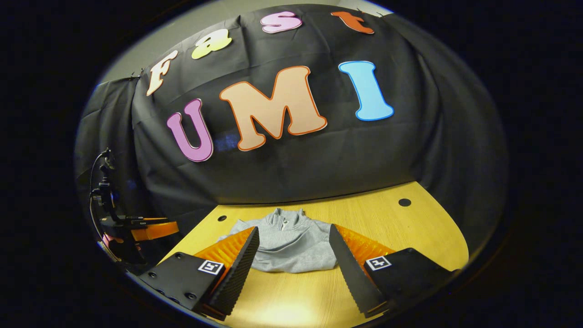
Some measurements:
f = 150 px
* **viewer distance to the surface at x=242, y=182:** 66.3 centimeters.
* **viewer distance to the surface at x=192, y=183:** 68.9 centimeters.
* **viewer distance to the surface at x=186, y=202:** 68.0 centimeters.
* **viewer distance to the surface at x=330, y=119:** 53.5 centimeters.
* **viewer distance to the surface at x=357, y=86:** 47.3 centimeters.
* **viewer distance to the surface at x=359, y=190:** 59.5 centimeters.
